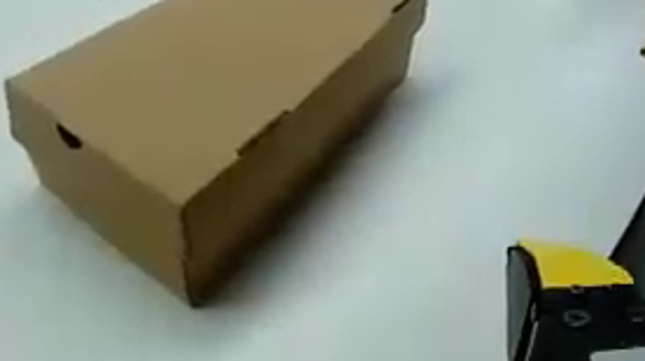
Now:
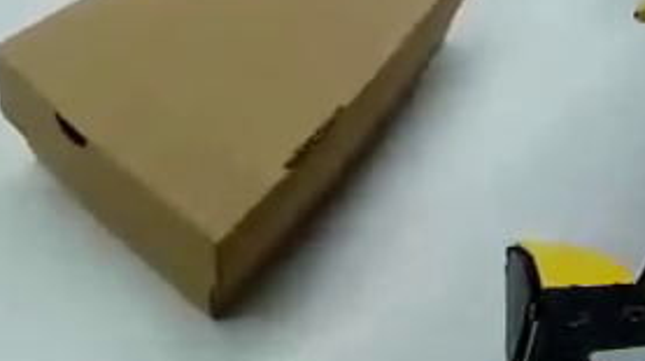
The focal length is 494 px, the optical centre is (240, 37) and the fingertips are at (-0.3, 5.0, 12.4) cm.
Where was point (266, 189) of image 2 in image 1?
[223, 168]
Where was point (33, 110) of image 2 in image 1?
[38, 126]
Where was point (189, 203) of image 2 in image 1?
[161, 182]
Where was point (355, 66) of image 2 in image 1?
[303, 80]
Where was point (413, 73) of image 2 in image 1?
[372, 95]
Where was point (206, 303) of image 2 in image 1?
[184, 291]
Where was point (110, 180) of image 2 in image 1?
[98, 176]
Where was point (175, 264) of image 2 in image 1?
[157, 250]
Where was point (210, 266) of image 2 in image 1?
[179, 236]
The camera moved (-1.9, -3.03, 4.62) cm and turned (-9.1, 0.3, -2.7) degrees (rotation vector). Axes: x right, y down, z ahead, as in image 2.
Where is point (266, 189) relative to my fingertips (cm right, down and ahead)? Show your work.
Same point in image 1: (223, 168)
Lens distortion: small
With the camera's turn undone = (223, 168) rotated by (9.1, -0.3, 2.7) degrees = (217, 86)
Shift in y = 86 - 189 = -103 px
Pixels from centre = 86 - 37 = 49 px
Depth = (focal length * move down - pixels from centre * move ahead) / shift = (494 * (-3.03) - 49 * 4.62) / (-103) = (-1496.82 - 226.38) / (-103) = -1723.2 / (-103) = 16.7 cm
Right of the camera ~ 0.9 cm
Down from the camera ~ 5.4 cm
From the fingertips = (right, down, depth) - fingertips = (0.9, 5.4, 16.7) - (-0.3, 5.0, 12.4) = (1.2, 0.4, 4.3) cm
If I closed now, would that point be between the fingertips? no
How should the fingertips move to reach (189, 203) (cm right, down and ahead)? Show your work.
Same point in image 1: (161, 182)
Lens distortion: small
With the camera's turn undone = (161, 182) rotated by (9.1, -0.3, 2.7) degrees = (156, 96)
Shift in y = 96 - 203 = -107 px
Pixels from centre = 96 - 37 = 59 px
Depth = (focal length * move down - pixels from centre * move ahead) / shift = (494 * (-3.03) - 59 * 4.62) / (-107) = (-1496.82 - 272.58) / (-107) = -1769.4 / (-107) = 16.5 cm
Right of the camera ~ -1.8 cm
Down from the camera ~ 5.8 cm
From the fingertips = (right, down, depth) - fingertips = (-1.8, 5.8, 16.5) - (-0.3, 5.0, 12.4) = (-1.5, 0.8, 4.1) cm
If I closed now, would that point be between the fingertips? no
